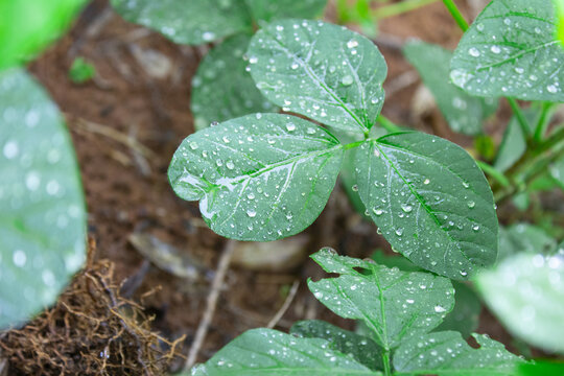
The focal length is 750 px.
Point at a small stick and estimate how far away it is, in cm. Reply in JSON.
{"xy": [210, 304], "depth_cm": 35.0}
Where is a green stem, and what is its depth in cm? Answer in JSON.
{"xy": [520, 118], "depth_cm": 31.9}
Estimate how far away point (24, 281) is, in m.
0.212
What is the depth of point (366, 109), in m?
0.280
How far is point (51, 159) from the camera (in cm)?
21.2
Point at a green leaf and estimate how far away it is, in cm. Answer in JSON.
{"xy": [258, 174], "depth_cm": 26.6}
